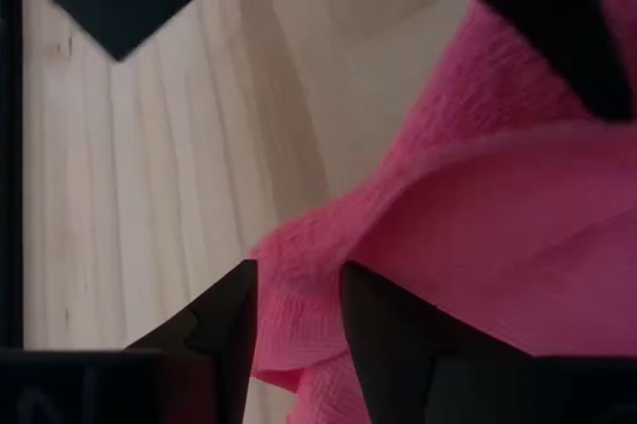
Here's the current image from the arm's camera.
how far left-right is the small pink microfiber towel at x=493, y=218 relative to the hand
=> Taken left-right from the claw, the small pink microfiber towel is located 54 mm right.
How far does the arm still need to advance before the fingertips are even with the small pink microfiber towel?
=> For the fingertips to be even with the small pink microfiber towel, the arm must advance 6 mm.
